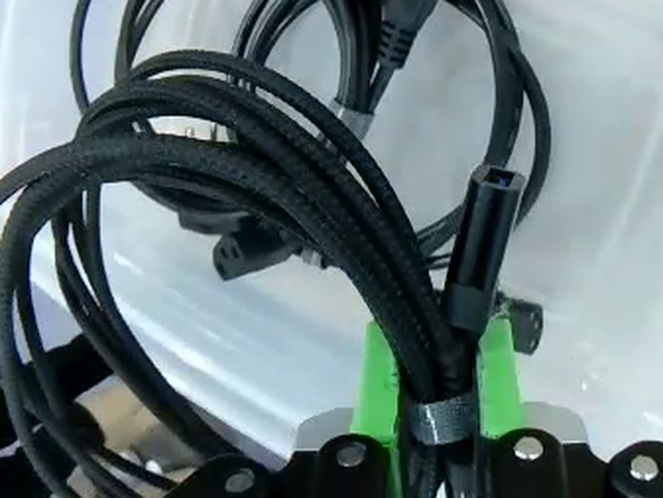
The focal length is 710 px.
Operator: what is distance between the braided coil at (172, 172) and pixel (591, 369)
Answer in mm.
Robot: 238 millimeters
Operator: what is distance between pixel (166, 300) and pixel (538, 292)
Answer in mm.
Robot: 165 millimeters
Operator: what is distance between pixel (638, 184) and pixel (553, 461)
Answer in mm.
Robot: 207 millimeters
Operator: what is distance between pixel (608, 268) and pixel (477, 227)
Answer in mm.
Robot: 187 millimeters
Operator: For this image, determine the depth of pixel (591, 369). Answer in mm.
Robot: 306 millimeters
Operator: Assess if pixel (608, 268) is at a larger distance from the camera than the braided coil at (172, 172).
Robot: yep
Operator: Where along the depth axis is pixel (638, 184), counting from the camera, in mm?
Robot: 275 millimeters
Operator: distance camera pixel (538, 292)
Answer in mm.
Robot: 309 millimeters
